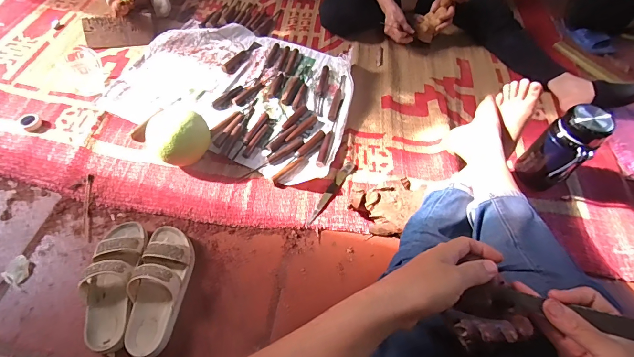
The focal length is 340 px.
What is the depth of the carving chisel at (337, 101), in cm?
97.5
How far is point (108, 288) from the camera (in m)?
0.591
